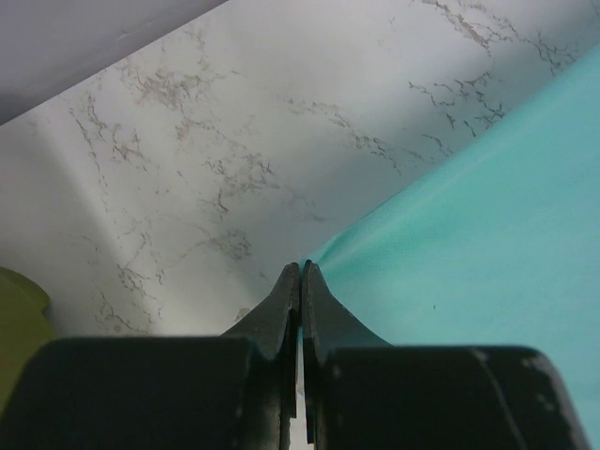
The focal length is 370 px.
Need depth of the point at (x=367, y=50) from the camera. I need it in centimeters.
About 22.8 centimeters

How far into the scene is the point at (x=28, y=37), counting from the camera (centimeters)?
About 17.7 centimeters

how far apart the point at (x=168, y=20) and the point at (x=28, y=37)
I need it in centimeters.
About 7.2 centimeters

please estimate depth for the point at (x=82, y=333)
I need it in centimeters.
About 22.6 centimeters

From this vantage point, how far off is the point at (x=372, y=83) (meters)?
About 0.229 meters

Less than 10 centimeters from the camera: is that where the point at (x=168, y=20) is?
No

